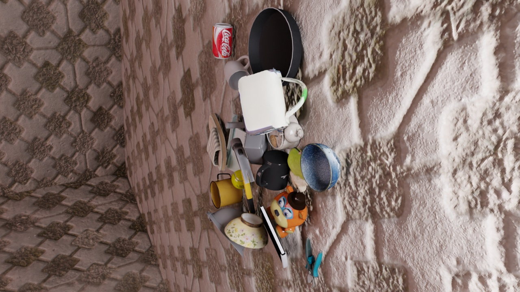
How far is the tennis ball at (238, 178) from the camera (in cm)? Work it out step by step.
Endpoints: (236, 170), (241, 189)
Real size ≈ 6.6 cm
Apparent size = √((241 − 236)² + (189 − 170)²) = 20 px
Focal length ≈ 370 px
Distance from the camera = focal length × real size ÷ apparent size = 370 × 6.6 ÷ 20 = 122.1 cm
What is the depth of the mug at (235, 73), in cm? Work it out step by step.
Endpoints: (237, 59), (237, 90)
Real size ≈ 9.7 cm
Apparent size = 90 − 59 = 31 px
Distance from the camera = focal length × real size ÷ apparent size = 370 × 9.7 ÷ 31 = 115.8 cm
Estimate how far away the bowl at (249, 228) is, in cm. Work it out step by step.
Endpoints: (224, 230), (266, 230)
Real size ≈ 13.3 cm
Apparent size = 266 − 224 = 42 px
Distance from the camera = focal length × real size ÷ apparent size = 370 × 13.3 ÷ 42 = 117.2 cm
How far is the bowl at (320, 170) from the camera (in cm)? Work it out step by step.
Endpoints: (320, 143), (320, 191)
Real size ≈ 11.2 cm
Apparent size = 191 − 143 = 48 px
Distance from the camera = focal length × real size ÷ apparent size = 370 × 11.2 ÷ 48 = 86.3 cm
